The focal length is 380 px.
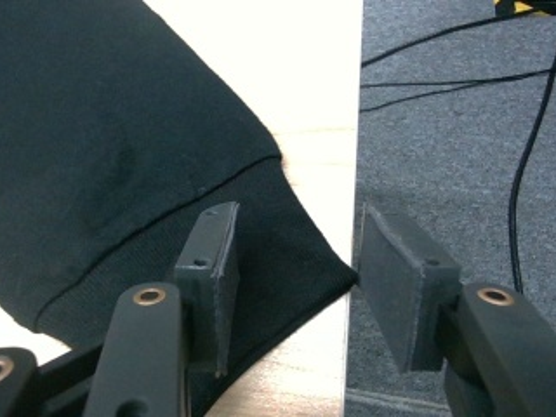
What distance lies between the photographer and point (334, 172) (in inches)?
4.97

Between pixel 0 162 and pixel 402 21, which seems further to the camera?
pixel 402 21

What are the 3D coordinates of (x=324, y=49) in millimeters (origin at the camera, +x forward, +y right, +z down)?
(150, 18, -63)

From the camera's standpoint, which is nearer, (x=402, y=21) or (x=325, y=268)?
(x=325, y=268)

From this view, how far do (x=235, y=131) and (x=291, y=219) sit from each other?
0.04 meters

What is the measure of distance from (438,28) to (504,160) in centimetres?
42.0

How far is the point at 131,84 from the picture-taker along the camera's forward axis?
0.471 feet

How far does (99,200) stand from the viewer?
0.10m

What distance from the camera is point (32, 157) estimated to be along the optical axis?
12.3 cm

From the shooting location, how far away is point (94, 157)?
11.6 cm

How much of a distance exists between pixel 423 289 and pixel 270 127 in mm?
86

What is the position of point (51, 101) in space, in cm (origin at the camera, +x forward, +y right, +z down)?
(14.0, -8.6, -4.1)

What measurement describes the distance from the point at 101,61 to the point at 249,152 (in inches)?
3.10

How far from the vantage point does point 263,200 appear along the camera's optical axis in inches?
4.72

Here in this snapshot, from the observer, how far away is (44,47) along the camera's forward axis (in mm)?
160

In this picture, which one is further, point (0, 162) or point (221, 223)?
point (0, 162)

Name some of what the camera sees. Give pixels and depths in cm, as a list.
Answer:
- grey carpet (501, 131): 86.8 cm

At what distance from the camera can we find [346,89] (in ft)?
0.46
